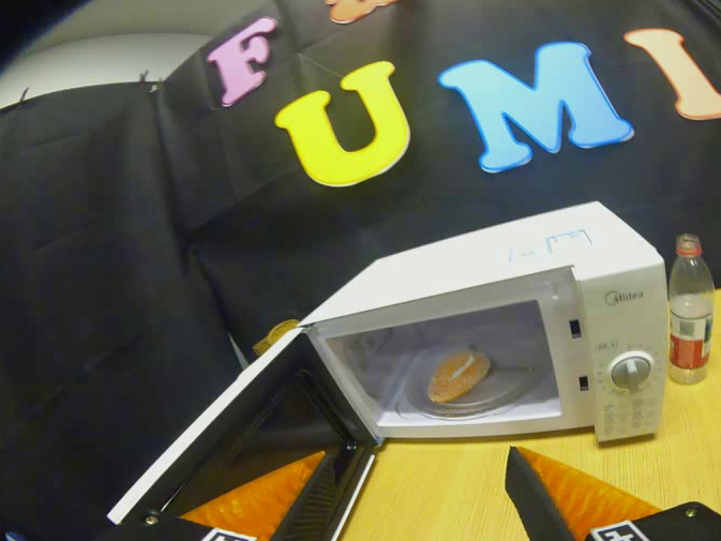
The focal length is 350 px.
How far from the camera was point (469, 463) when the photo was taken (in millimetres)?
359

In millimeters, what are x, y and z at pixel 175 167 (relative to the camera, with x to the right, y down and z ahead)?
(-612, -395, 962)

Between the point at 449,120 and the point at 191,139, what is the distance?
770mm

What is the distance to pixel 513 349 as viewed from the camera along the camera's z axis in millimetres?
502

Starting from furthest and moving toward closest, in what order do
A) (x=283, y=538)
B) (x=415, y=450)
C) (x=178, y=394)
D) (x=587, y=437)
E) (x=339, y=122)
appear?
1. (x=178, y=394)
2. (x=339, y=122)
3. (x=415, y=450)
4. (x=587, y=437)
5. (x=283, y=538)

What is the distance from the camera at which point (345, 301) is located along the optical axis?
446mm

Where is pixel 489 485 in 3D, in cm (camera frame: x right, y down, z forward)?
(14.4, 28.6, 30.8)

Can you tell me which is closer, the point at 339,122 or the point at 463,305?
the point at 463,305

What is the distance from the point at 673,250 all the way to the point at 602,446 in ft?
1.615

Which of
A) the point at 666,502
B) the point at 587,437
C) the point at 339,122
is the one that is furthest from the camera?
the point at 339,122

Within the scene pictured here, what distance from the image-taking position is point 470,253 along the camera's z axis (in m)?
0.430

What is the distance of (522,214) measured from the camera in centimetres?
63.6

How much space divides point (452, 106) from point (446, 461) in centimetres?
73.5

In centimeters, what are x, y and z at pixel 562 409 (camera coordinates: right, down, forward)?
(23.3, 18.0, 31.7)

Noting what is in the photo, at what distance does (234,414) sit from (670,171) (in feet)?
2.745

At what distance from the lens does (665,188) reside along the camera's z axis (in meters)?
0.459

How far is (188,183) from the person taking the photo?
0.959 metres

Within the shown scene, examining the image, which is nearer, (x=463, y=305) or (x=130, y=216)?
(x=463, y=305)

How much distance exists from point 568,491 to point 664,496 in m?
0.286

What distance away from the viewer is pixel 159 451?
86.6 cm

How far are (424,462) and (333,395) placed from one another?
0.166 meters

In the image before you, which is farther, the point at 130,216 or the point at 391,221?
the point at 130,216

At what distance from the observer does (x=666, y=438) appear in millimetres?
225
